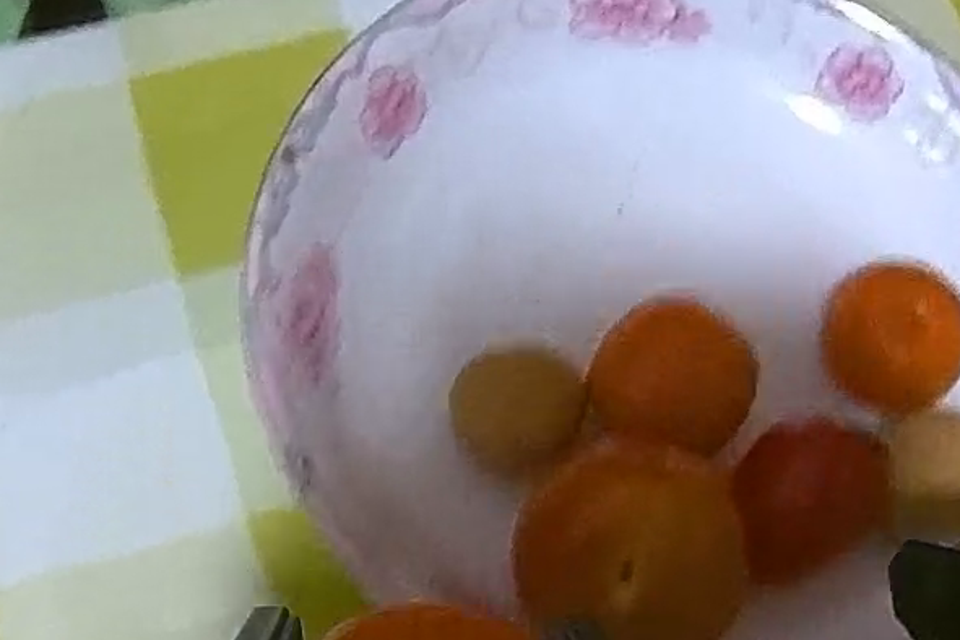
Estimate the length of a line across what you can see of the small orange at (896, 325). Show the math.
True size ≈ 3.1 cm
Edge pixels: (896, 263), (896, 411)
Apparent size = 411 - 263 = 148 px
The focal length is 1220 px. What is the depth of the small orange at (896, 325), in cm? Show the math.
Depth = focal length · true size / apparent size = 1220 · 3.1 / 148 = 25.6 cm
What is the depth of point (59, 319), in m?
0.255
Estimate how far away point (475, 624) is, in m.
0.142
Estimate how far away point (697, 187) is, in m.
0.273
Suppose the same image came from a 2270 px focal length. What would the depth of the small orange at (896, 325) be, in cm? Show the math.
Depth = focal length · true size / apparent size = 2270 · 3.1 / 148 = 47.5 cm
